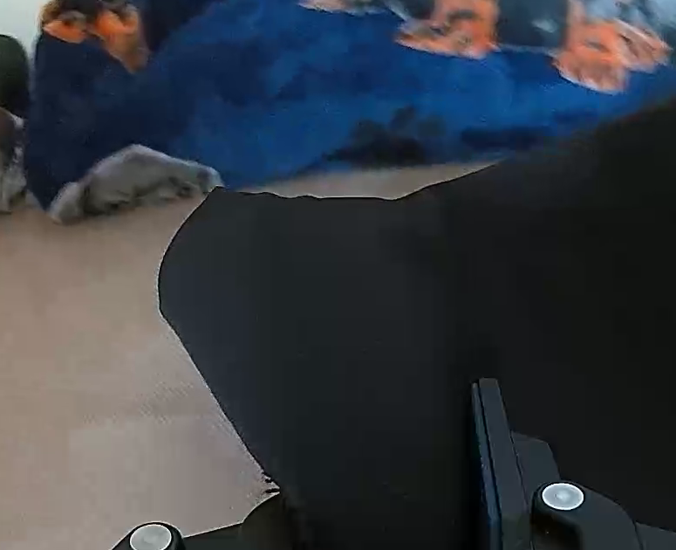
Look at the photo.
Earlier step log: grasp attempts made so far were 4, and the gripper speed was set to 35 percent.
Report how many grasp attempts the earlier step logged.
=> 4 grasp attempts
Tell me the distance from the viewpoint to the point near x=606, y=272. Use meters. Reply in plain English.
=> 0.138 m, roughly.
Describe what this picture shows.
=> A large piece of black material lies in front of a blue patterned fabric with orange details on a beige surface, with parts of a black gripper at the bottom edge.
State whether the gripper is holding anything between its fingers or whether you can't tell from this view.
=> It can't be told from this view, as the gripper is only partly visible.
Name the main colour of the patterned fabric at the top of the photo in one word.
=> Blue
